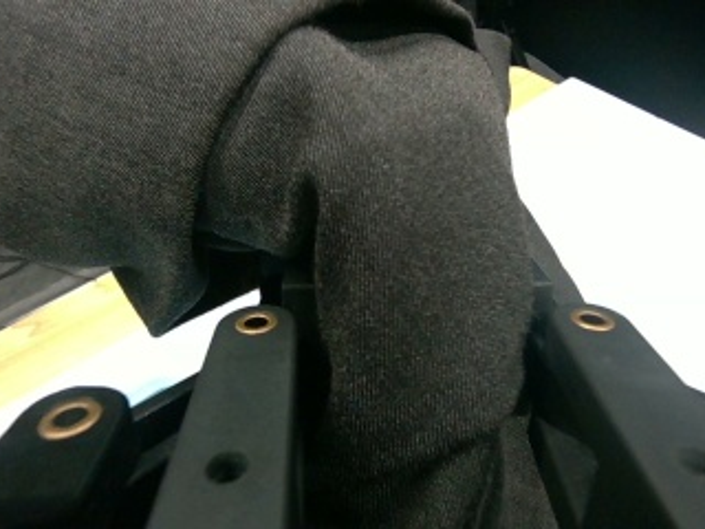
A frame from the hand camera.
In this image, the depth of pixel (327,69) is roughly 73 millimeters.
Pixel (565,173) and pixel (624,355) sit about 531 millimeters from each other.
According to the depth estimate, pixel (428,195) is 72 millimeters from the camera.
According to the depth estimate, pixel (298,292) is 81 millimeters from the camera.
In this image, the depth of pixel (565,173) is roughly 543 millimeters.
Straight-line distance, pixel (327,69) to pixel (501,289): 44 millimeters.
